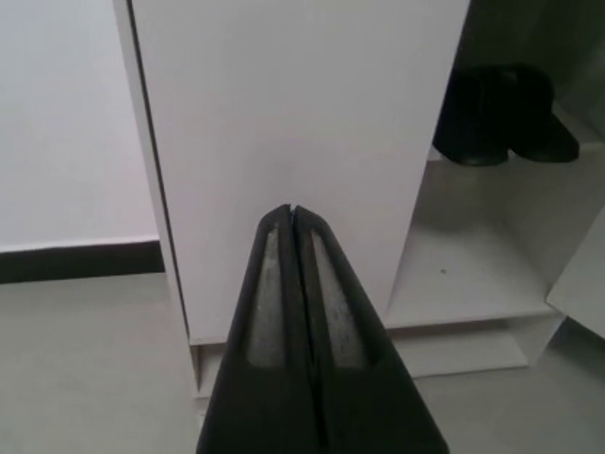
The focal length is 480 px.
Which object lies further away from the lens, point (554, 96) or point (35, 31)? point (554, 96)
Which object lies further away from the lens, point (160, 129) or point (528, 139)? point (528, 139)
Which object lies further away from the lens, point (238, 167) or point (338, 21)? point (238, 167)
Camera-to-point (240, 55) range, in inches? Leave out the unit. 15.8
